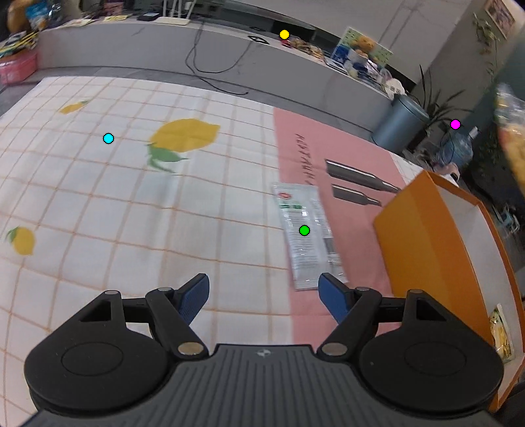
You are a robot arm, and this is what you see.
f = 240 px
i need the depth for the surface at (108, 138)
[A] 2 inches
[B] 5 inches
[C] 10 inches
C
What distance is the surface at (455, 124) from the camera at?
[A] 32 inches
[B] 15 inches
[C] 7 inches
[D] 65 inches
D
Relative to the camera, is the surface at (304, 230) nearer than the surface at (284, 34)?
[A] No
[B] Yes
B
